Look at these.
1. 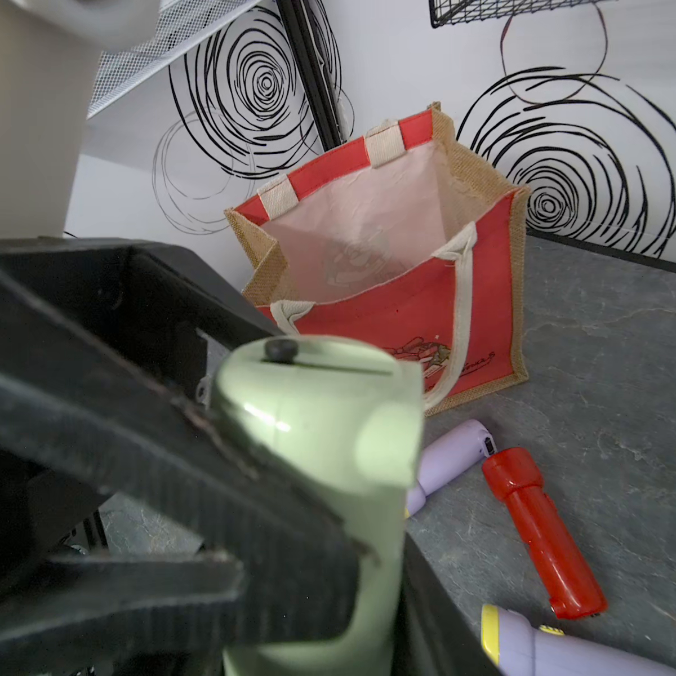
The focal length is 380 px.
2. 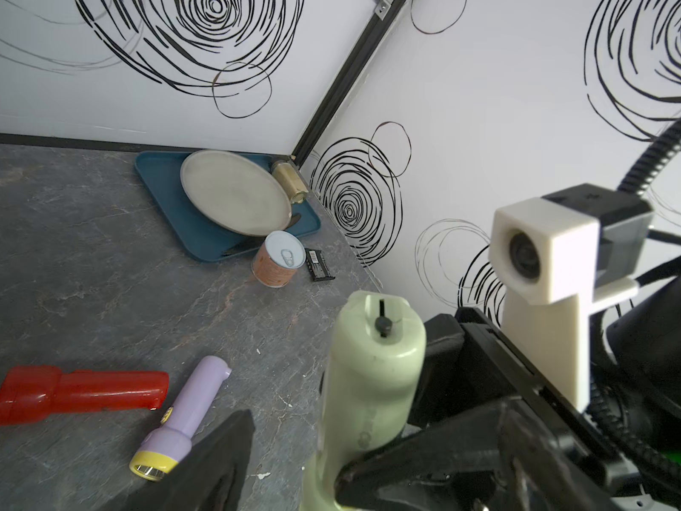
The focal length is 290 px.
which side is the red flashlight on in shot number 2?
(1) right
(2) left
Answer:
2
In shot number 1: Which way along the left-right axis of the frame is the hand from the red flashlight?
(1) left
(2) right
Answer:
1
